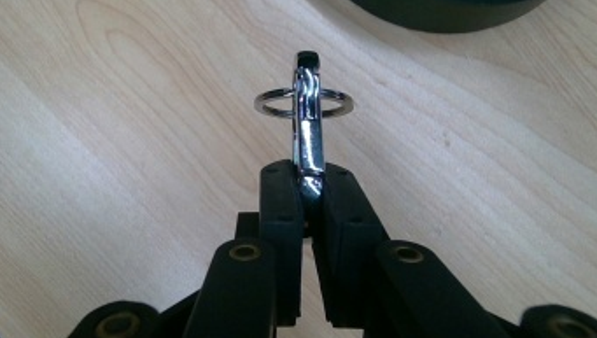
[INFO] point-to-point distance the point at (426,153)–the shiny metal clip near (307,128): 10.8 cm
[INFO] measured depth of the shiny metal clip near (307,128): 9.2 cm
[INFO] estimated depth of the point at (95,46): 17.7 cm
[INFO] the point at (405,161) depth (from camera): 18.3 cm
[INFO] the point at (426,153) depth (from camera): 18.3 cm
[INFO] range the point at (373,81) to the point at (405,161): 4.1 cm
[INFO] the point at (373,81) camera distance: 18.4 cm
